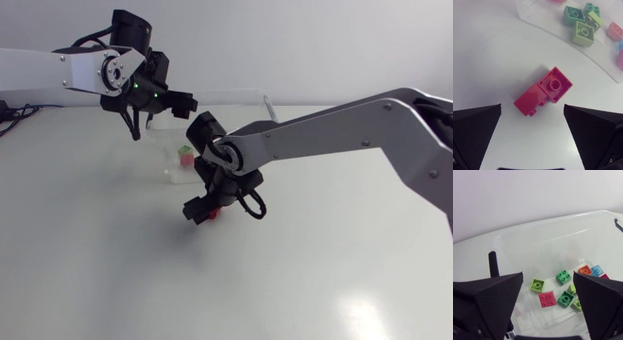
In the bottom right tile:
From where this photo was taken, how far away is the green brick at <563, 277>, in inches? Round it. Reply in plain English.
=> Measured from the camera, the green brick at <563, 277> is 11 inches away.
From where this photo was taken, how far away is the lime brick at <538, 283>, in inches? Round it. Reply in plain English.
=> Measured from the camera, the lime brick at <538, 283> is 11 inches away.
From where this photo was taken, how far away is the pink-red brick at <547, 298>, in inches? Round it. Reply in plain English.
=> Measured from the camera, the pink-red brick at <547, 298> is 9 inches away.
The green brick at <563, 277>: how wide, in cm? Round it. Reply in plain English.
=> The true width of the green brick at <563, 277> is 4 centimetres.
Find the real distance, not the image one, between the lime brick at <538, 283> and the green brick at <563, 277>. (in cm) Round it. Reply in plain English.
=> The actual distance between the lime brick at <538, 283> and the green brick at <563, 277> is close to 7 centimetres.
